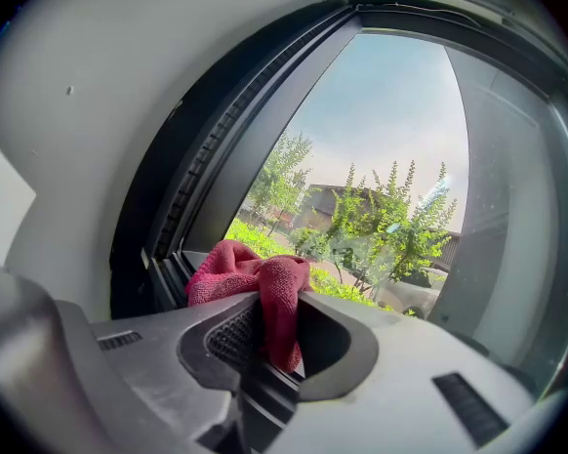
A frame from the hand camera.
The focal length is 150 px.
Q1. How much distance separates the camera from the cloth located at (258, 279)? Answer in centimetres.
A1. 9.6cm or so.

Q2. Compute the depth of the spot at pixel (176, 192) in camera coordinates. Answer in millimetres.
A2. Estimated at 118mm.

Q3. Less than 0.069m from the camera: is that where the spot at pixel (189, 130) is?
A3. No.

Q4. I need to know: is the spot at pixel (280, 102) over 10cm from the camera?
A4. Yes.

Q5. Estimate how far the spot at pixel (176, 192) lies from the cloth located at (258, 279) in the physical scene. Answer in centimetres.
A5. Looks like 11.0cm.

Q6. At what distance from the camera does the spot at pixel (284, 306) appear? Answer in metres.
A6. Maybe 0.080m.

